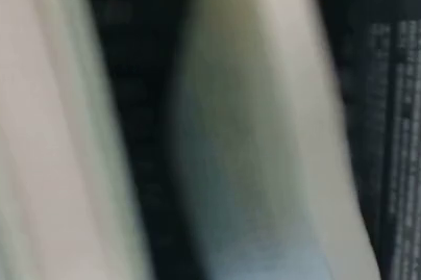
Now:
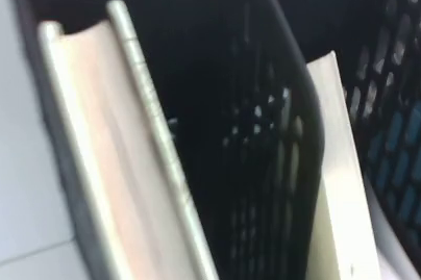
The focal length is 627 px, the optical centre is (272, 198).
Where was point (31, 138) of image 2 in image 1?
out of view
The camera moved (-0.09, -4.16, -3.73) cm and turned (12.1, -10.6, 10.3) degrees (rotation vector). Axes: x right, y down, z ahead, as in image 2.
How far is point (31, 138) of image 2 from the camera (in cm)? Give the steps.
In image 1: out of view, so can't triangulate
Estimated depth ≈ 37.4 cm
